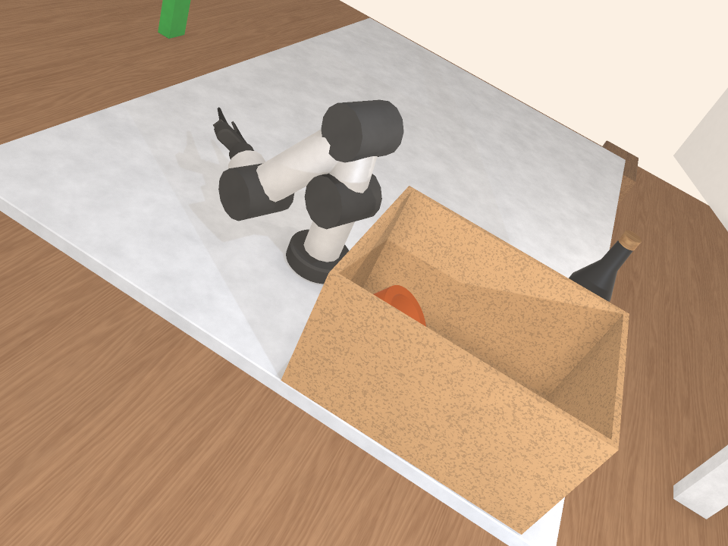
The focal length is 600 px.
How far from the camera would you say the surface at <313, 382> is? 850mm.
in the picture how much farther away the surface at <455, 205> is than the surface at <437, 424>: 660mm.
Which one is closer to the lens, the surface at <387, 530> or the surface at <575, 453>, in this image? The surface at <575, 453>.
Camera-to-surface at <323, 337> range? 799mm.
